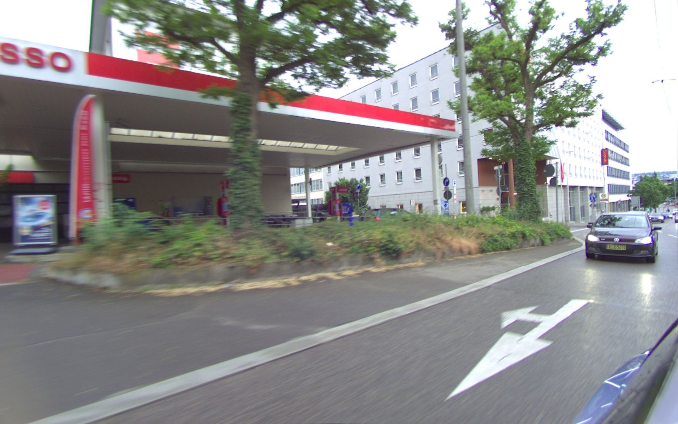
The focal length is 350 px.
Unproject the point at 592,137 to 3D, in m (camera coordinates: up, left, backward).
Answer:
(11.25, -42.85, -58.21)

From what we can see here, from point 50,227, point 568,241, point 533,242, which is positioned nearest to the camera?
point 50,227

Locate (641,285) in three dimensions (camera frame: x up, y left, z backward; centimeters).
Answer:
(-148, -611, -698)

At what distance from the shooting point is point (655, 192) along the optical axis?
65.4 meters

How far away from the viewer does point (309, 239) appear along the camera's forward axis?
8044mm

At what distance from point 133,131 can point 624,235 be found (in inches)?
830

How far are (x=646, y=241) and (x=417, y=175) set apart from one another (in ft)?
111

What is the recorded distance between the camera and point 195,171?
25891mm

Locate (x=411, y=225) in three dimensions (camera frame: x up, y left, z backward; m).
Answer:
(-0.52, -2.45, -11.13)

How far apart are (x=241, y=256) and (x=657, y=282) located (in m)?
8.44

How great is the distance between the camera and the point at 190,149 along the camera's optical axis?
69.4 feet

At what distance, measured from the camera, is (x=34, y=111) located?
491 inches

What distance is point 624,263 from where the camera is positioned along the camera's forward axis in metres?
9.70

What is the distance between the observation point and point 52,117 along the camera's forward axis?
13.0 meters

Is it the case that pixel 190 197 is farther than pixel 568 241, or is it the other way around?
pixel 190 197

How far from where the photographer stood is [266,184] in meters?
29.2

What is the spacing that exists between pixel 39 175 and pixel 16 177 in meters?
1.03

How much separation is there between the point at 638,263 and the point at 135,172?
85.4 feet

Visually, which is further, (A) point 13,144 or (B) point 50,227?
(A) point 13,144

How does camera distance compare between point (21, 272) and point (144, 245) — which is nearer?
point (144, 245)

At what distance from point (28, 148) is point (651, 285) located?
2516 centimetres

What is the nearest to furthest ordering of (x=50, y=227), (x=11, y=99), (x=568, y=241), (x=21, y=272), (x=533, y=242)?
(x=21, y=272) → (x=50, y=227) → (x=11, y=99) → (x=533, y=242) → (x=568, y=241)

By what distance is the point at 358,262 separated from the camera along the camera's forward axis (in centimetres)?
852
